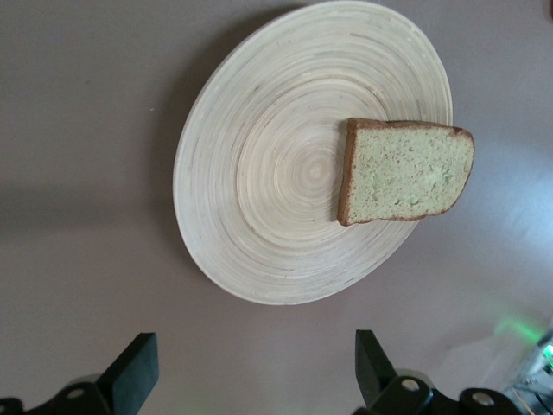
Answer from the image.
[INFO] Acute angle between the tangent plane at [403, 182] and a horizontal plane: 17 degrees
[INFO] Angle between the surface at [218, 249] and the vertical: 64 degrees
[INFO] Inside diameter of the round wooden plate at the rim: 28 cm
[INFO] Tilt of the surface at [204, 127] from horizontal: 32 degrees
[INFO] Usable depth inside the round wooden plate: 3 cm
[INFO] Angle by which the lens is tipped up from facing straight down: 37 degrees
